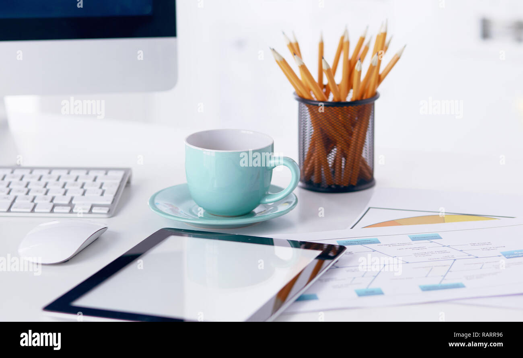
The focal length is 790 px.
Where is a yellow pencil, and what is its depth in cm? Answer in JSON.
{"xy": [345, 67], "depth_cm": 85.3}
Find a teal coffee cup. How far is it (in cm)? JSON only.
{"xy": [233, 171], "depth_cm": 77.2}
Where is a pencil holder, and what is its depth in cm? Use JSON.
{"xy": [336, 144], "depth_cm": 87.2}
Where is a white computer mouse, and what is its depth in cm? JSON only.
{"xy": [59, 240], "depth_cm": 71.9}
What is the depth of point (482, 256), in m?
0.706
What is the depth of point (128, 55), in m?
0.921
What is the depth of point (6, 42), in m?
0.896
